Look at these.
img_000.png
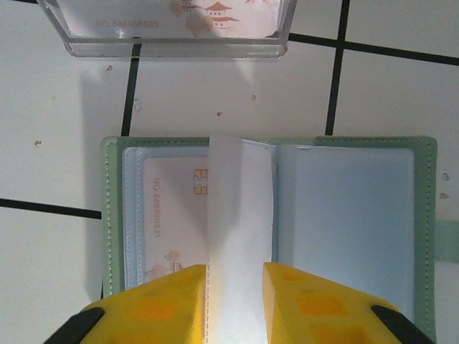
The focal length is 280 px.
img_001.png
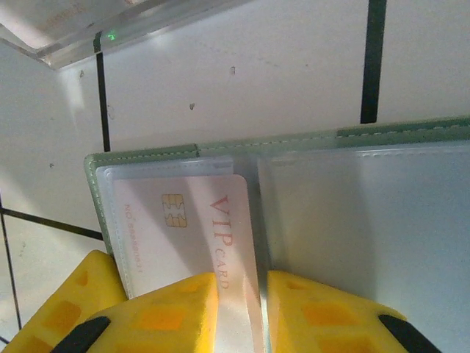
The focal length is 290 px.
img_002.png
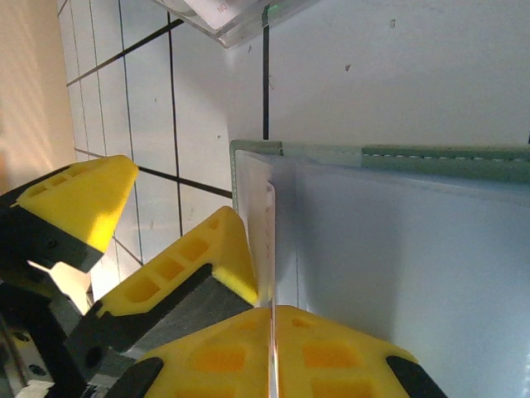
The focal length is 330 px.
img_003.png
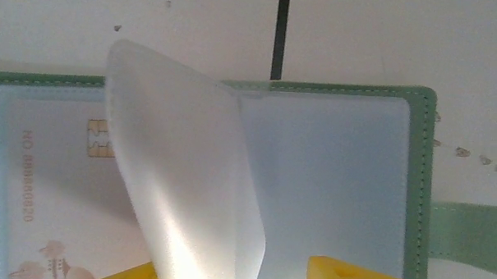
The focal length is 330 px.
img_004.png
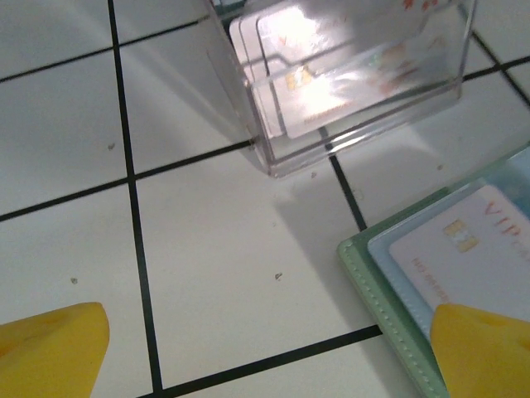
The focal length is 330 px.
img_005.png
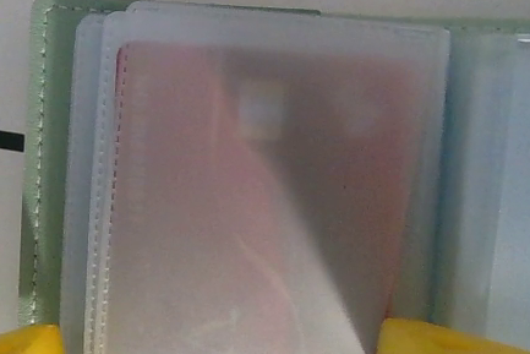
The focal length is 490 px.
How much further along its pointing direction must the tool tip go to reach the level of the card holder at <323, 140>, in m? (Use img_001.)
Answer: 0.008
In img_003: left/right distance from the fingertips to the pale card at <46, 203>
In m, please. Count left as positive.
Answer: 0.059
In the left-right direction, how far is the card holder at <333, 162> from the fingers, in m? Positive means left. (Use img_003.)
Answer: -0.032
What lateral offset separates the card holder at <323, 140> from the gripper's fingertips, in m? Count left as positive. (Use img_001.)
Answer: -0.022
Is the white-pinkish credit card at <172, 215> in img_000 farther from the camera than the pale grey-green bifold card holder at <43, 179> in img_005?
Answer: Yes.
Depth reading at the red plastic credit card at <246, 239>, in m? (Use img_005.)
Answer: 0.089
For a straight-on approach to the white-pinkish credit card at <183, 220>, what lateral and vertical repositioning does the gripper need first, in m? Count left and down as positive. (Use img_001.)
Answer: 0.019, -0.018
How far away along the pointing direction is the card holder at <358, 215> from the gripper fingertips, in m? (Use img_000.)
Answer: 0.042
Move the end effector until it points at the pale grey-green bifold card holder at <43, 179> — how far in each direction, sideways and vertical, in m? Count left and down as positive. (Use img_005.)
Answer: 0.035, -0.028
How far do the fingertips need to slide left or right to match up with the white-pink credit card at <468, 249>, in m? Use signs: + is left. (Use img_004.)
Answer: -0.077
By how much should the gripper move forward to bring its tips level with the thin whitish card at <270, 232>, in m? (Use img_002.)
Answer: 0.041
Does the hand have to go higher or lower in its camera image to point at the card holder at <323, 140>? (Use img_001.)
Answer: up
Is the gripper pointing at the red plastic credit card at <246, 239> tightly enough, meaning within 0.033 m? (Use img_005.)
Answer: Yes.
